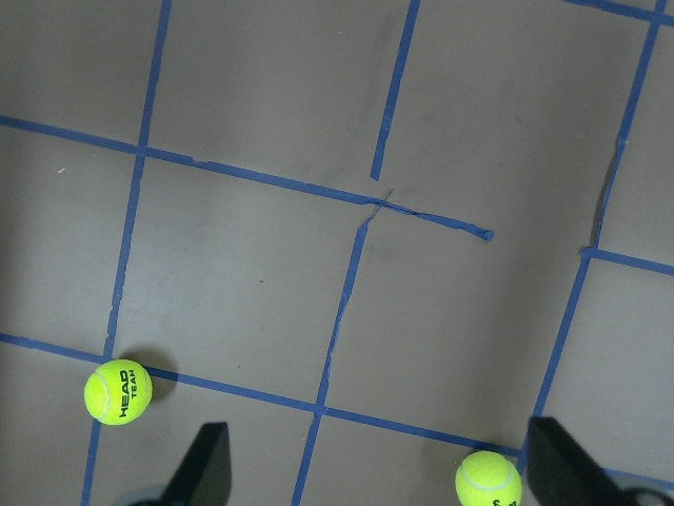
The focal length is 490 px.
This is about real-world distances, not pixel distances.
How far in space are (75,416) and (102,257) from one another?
0.626 feet

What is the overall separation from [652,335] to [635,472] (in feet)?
0.529

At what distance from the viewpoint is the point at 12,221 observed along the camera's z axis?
1.731ft

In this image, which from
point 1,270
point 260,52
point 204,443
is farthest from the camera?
point 1,270

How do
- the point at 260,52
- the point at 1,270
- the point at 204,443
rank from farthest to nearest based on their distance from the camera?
the point at 1,270 → the point at 260,52 → the point at 204,443

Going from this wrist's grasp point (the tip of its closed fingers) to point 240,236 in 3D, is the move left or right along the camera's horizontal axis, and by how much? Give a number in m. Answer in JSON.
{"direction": "left", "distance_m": 0.117}

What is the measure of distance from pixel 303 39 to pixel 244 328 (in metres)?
0.309

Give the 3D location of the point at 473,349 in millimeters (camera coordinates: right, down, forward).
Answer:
(148, 104, 535)

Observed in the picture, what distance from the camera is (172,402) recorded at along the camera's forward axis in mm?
553

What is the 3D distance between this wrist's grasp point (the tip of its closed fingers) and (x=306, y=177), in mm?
381

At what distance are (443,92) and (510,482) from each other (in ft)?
1.329

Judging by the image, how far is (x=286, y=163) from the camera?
51.1cm

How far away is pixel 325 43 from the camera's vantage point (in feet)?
1.614

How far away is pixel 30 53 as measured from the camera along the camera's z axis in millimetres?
500

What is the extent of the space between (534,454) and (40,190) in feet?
1.803

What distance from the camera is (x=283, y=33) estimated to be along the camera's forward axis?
0.491 metres

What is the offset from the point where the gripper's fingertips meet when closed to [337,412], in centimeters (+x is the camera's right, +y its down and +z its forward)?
(-1.3, 12.0, 39.0)

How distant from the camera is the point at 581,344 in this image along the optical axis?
530 mm

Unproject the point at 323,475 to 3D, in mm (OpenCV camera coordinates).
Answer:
(-17, 254, 561)

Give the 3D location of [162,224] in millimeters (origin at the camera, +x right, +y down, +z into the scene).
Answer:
(-188, -33, 523)

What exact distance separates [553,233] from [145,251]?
1.426 ft

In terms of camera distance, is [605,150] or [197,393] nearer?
[605,150]

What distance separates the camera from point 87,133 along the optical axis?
51.1 cm

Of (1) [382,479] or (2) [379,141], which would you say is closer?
(2) [379,141]

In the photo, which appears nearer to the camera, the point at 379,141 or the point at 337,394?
the point at 379,141

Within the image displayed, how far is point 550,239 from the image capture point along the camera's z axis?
515mm

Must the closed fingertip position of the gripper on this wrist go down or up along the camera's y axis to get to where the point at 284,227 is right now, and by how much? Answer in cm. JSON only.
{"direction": "up", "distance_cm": 8.7}
